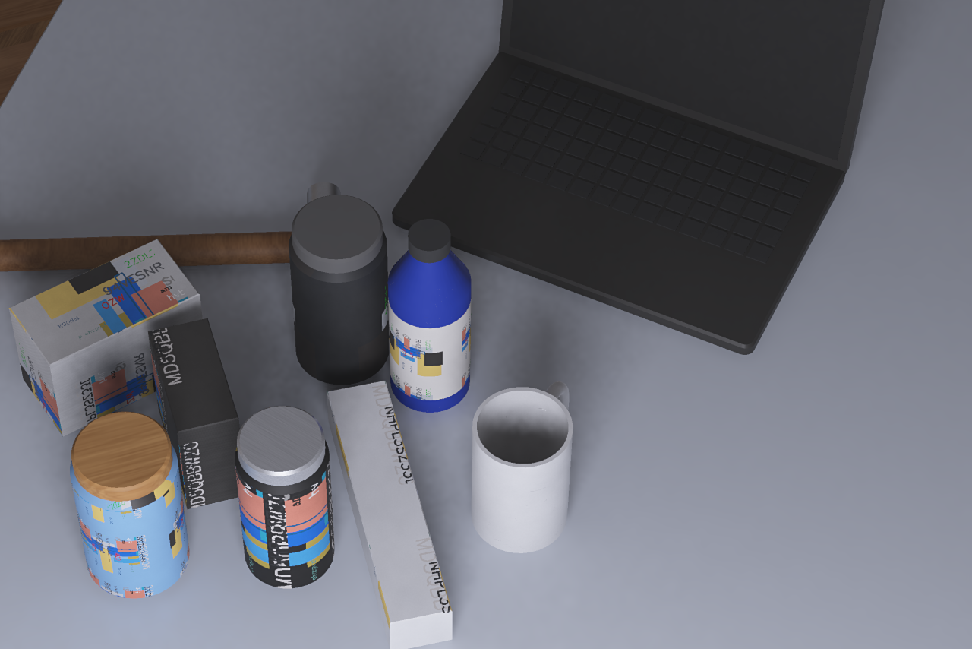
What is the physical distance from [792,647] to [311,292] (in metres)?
0.423

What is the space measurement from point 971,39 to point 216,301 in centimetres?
68.1

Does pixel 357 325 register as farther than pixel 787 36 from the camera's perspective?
No

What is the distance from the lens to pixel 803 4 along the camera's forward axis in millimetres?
2013

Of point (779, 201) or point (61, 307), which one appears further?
point (779, 201)

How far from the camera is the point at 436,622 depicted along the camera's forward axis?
1810 mm

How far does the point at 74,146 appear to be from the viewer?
6.966 feet

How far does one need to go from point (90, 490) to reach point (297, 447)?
14.0 cm

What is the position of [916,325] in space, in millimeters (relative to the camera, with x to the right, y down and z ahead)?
(330, 1, 2017)

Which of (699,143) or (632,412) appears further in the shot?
(699,143)

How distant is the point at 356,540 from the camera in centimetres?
188.5

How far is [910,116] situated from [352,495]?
59.8 cm

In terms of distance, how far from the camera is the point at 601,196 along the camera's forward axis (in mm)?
2079

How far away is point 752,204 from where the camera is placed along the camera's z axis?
2.076 m

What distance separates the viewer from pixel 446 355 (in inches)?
75.15

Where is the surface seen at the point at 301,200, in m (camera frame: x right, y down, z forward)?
(-0.147, -0.099, 2.090)

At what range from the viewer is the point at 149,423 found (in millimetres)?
1783
